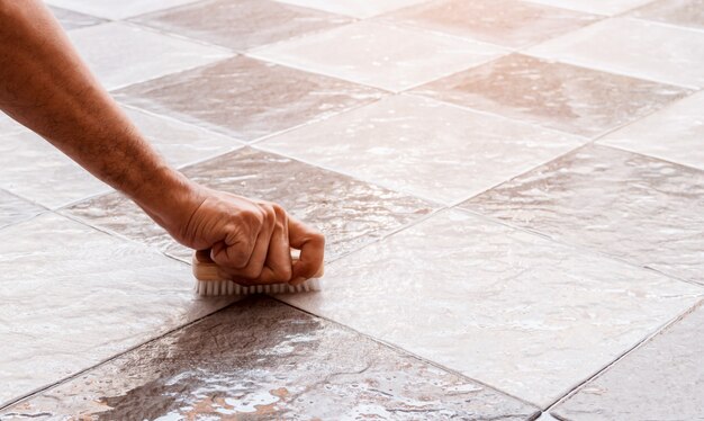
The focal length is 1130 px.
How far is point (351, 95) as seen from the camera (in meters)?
2.25

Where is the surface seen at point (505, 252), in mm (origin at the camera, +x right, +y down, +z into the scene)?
(213, 58, 1562)

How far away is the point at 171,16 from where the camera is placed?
112 inches

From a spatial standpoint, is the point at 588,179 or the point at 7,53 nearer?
the point at 7,53

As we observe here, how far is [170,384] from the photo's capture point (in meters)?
1.24

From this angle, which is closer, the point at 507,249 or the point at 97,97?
the point at 97,97

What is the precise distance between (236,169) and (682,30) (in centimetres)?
136

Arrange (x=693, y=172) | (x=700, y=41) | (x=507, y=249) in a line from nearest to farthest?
(x=507, y=249)
(x=693, y=172)
(x=700, y=41)

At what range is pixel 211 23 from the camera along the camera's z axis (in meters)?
2.77

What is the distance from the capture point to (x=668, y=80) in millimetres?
2346

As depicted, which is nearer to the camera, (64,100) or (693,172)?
(64,100)

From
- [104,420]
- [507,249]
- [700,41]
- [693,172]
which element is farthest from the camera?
[700,41]

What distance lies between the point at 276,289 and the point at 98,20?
1560 millimetres

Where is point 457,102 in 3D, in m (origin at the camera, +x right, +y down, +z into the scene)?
(0.21, -0.21, 2.20)

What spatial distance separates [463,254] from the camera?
5.10ft

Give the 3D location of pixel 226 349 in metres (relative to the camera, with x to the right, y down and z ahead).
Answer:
(-0.15, 0.16, 1.31)

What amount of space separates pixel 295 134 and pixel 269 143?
67mm

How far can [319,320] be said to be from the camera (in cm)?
139

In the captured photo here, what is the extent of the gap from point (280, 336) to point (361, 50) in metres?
1.31

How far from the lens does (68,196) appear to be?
5.77 ft

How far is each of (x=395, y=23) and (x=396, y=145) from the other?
2.84ft

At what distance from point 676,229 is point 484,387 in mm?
548

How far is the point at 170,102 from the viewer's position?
2.21 metres
